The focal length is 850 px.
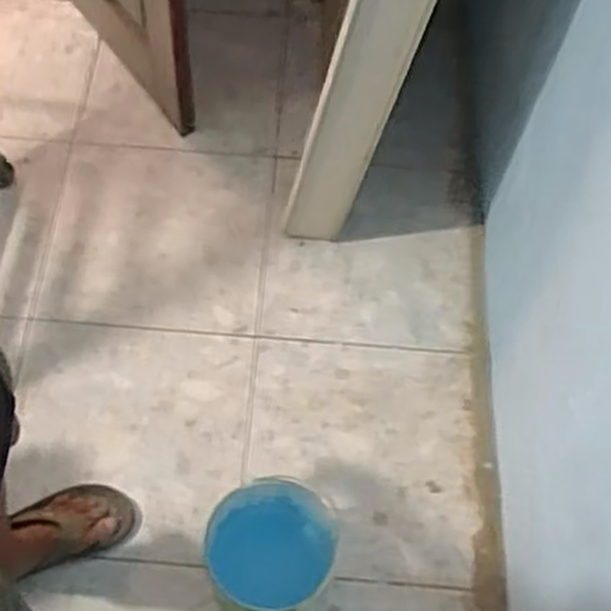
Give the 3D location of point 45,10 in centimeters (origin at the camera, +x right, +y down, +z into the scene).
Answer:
(-58.0, -65.8, 187.1)

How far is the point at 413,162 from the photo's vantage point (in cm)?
183.7

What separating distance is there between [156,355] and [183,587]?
0.392 m

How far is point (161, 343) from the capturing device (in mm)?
1462

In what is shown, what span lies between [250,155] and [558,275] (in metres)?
0.768

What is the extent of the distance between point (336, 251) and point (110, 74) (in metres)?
0.644

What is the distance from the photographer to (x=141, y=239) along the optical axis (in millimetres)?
1582

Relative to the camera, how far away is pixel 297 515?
4.152 feet

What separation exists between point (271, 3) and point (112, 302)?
2.581 ft

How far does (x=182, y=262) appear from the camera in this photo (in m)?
1.548

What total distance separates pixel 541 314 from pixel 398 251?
48.8cm

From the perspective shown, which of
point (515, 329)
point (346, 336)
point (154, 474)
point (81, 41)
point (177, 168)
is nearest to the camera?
point (515, 329)

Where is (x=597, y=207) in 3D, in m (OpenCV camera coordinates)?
(0.343, -0.116, 1.019)

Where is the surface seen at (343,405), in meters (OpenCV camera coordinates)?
(0.064, 0.167, 1.429)

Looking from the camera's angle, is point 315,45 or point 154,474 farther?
point 315,45

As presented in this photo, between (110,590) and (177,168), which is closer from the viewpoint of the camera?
(110,590)

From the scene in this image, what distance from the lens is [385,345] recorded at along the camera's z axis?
148.9cm

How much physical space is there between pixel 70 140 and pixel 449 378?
2.906 feet

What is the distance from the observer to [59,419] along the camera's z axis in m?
1.381

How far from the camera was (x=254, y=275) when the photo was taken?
154.1 cm

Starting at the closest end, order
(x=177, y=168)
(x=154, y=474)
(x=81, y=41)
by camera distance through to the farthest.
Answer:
(x=154, y=474)
(x=177, y=168)
(x=81, y=41)

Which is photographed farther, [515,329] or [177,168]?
[177,168]

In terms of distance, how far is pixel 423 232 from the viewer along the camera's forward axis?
1626 mm
